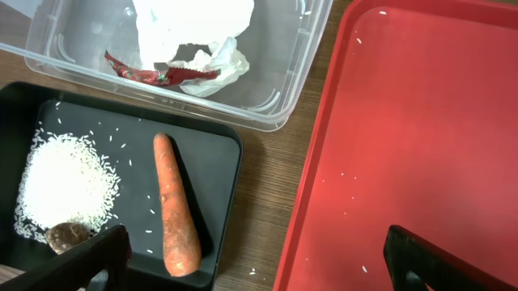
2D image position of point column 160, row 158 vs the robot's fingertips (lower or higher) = higher
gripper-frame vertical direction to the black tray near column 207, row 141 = down
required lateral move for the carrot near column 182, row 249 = left
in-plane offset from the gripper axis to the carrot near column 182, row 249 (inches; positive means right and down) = [-2.9, 4.9]
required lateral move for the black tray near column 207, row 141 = left
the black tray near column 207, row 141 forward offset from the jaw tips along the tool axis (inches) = 7.5
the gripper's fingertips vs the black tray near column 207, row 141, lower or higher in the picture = lower
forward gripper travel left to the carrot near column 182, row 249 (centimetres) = 10.9
